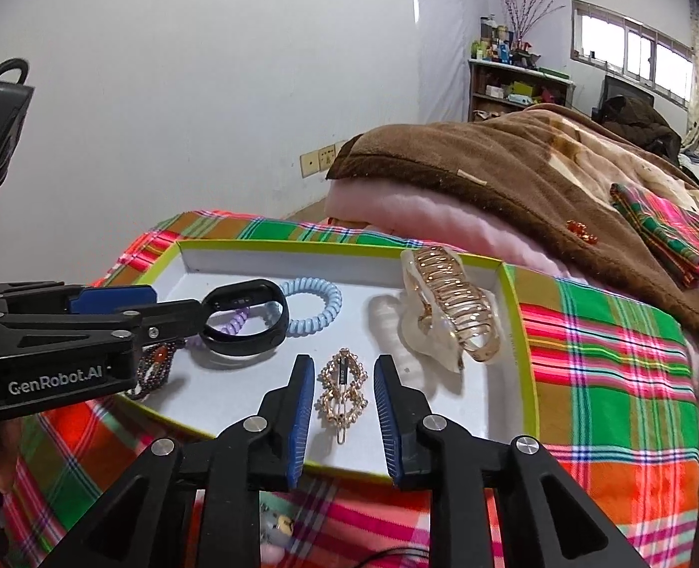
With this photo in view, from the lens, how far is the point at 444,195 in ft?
1.153

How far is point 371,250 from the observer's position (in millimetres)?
222

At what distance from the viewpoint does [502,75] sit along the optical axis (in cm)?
159.3

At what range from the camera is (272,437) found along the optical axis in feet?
0.230

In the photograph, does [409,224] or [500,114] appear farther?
[500,114]

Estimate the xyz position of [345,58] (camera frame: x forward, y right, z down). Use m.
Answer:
(0.973, -0.011, -0.885)

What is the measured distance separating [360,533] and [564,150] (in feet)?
2.465

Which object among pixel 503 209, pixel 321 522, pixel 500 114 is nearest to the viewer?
pixel 321 522

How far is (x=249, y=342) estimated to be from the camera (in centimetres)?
17.2

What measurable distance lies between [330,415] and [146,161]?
33.84 inches

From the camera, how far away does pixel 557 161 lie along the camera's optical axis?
0.452 m

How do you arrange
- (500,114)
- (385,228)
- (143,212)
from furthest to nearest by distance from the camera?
(500,114) > (143,212) > (385,228)

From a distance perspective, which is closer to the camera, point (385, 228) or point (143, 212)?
point (385, 228)

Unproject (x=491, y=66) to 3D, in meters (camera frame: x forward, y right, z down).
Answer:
(1.562, 0.988, -1.498)

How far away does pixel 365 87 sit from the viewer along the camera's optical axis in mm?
1121

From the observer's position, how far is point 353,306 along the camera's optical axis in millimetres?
220

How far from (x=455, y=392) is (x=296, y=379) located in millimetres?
110

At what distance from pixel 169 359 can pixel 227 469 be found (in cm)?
15.8

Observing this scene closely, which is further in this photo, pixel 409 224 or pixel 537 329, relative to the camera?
pixel 409 224

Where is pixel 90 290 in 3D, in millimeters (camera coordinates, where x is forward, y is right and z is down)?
(124, -142, 3)

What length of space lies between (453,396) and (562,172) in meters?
0.499

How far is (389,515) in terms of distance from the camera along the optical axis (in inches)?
4.61

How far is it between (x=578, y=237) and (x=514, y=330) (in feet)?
0.905
